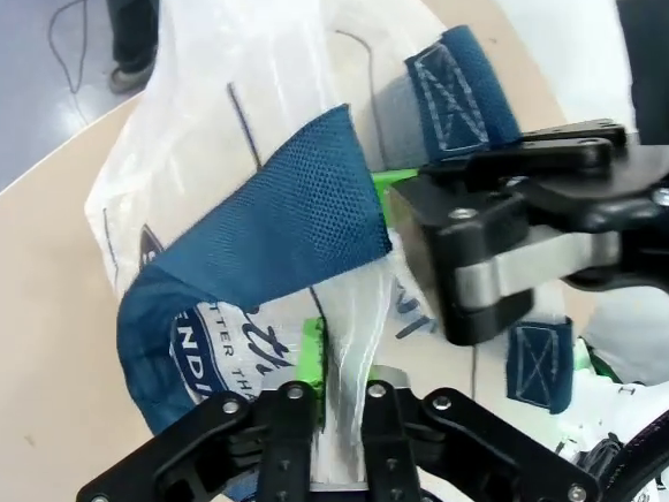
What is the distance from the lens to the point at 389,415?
0.102 m

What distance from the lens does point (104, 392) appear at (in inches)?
12.43

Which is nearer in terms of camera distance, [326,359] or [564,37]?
[326,359]

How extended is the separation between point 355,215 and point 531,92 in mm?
640

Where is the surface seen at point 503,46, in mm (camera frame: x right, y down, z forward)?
(269, -333, 577)

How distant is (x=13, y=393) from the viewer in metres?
0.277

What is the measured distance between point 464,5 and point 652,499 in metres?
1.633

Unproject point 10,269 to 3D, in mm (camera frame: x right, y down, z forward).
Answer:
(-287, 14, 289)

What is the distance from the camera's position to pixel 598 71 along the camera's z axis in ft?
1.906

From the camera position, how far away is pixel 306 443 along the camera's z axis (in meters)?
0.089

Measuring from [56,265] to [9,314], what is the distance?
0.066 m

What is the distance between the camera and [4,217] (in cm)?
28.9

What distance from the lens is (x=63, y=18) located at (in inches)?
40.01

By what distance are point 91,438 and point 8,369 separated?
0.325 feet

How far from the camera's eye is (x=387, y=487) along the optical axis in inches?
2.91

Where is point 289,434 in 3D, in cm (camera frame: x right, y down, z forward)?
(-1.1, 4.4, 9.2)

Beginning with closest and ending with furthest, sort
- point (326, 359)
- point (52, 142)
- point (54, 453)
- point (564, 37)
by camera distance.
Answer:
1. point (326, 359)
2. point (54, 453)
3. point (564, 37)
4. point (52, 142)

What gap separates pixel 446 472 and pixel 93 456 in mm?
344

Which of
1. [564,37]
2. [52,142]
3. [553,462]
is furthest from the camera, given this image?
[52,142]

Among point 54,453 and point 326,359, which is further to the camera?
point 54,453

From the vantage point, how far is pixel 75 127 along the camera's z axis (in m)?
1.043

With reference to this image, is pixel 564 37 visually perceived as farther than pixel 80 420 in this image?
Yes
